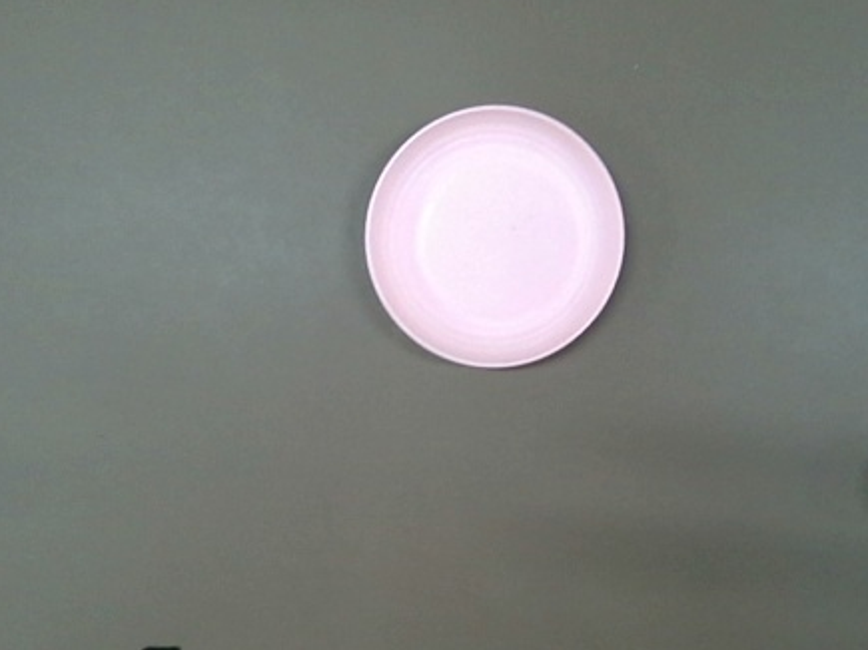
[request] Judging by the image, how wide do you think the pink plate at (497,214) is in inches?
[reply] I'd put it at 7.9 inches.
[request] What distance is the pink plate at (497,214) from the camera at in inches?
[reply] The pink plate at (497,214) sits about 24.0 inches away.
